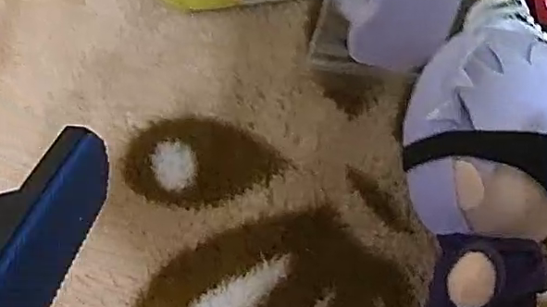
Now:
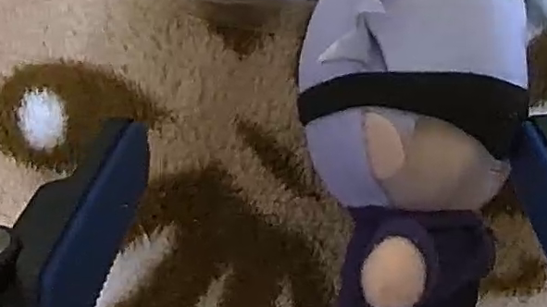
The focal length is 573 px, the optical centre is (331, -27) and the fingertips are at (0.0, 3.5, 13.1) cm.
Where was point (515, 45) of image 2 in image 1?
out of view
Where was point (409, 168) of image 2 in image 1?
[487, 203]
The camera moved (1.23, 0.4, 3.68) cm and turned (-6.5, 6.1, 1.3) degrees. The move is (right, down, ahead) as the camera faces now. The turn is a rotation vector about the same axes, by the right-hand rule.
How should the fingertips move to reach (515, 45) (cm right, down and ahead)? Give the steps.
Same point in image 1: out of view, so can't triangulate
Depth by eye ≈ 11.5 cm
Right of the camera ≈ 3.9 cm
Down from the camera ≈ 1.5 cm
Offset = (right, down, depth) - fingertips = (3.9, 1.5, 11.5) - (0.0, 3.5, 13.1) = (3.9, -2.0, -1.6) cm
Between the fingers? no
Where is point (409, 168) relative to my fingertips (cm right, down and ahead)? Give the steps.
Same point in image 1: (487, 203)
Lens distortion: too large to triangulate
Depth by eye ≈ 10.0 cm
Right of the camera ≈ 1.4 cm
Down from the camera ≈ 3.6 cm
Offset = (right, down, depth) - fingertips = (1.4, 3.6, 10.0) - (0.0, 3.5, 13.1) = (1.4, 0.1, -3.1) cm
Between the fingers? maybe
